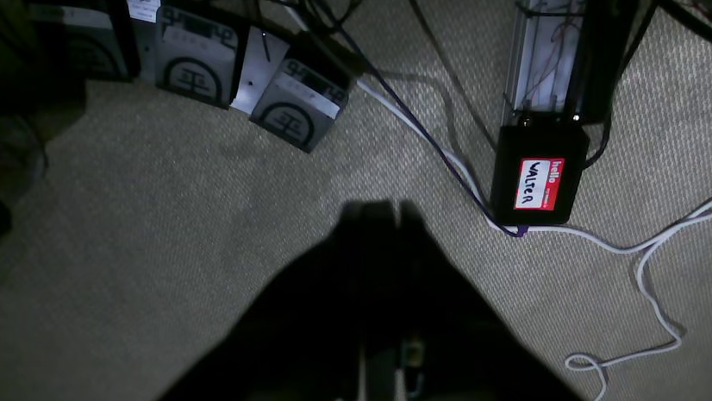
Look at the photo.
**Question:** What's the labelled box at (537,179)'s width, in cm? Reply in plain English.
**Answer:** Somewhere near 8.9cm.

